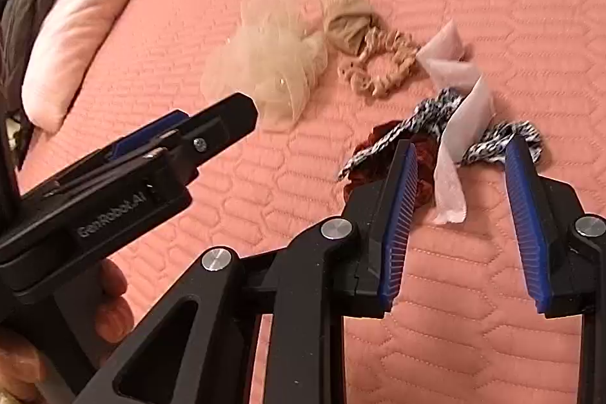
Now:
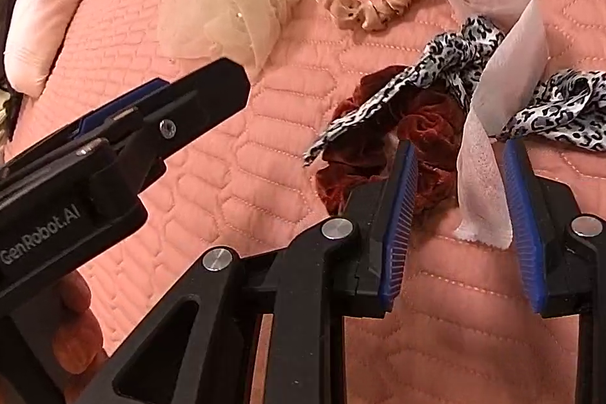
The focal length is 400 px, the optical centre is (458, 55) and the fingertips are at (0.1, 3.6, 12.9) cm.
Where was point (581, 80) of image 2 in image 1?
[511, 126]
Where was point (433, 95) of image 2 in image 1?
[420, 137]
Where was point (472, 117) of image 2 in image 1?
[442, 149]
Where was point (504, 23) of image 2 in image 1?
[465, 92]
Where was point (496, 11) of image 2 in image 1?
[461, 84]
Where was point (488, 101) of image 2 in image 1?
[452, 139]
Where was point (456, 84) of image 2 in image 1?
[434, 130]
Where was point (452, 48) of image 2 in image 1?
[432, 108]
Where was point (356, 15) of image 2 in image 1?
[368, 86]
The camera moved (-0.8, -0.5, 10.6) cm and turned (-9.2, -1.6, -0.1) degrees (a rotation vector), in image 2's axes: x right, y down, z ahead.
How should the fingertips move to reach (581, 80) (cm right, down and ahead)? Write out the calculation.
Same point in image 1: (511, 126)
Lens distortion: small
With the camera's turn undone = (511, 126) rotated by (9.2, 1.6, 0.1) degrees = (521, 61)
Shift in x = 521 - 581 = -60 px
Pixels from centre = 521 - 458 = 63 px
Depth = (focal length * move right - pixels from centre * move ahead) / shift = (400 * (-0.8) - 63 * 10.6) / (-60) = (-320 - 667.8) / (-60) = -987.8 / (-60) = 16.5 cm
Right of the camera ~ 5.3 cm
Down from the camera ~ 1.1 cm
Offset = (right, down, depth) - fingertips = (5.3, 1.1, 16.5) - (0.1, 3.6, 12.9) = (5.2, -2.5, 3.6) cm
Would the fingertips close on that exact spot? no
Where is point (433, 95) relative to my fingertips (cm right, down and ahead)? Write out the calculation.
Same point in image 1: (420, 137)
Lens distortion: too large to triangulate
Depth by eye ~ 17.1 cm
Right of the camera = (x - centre x) * depth / focal length = (433 - 458) * 17.1 / 400 = -1.1 cm
Down from the camera = (y - centre y) * depth / focal length = (95 - 55) * 17.1 / 400 = 1.7 cm
Offset = (right, down, depth) - fingertips = (-1.1, 1.7, 17.1) - (0.1, 3.6, 12.9) = (-1.2, -1.9, 4.2) cm
Would the fingertips close on that exact spot? no
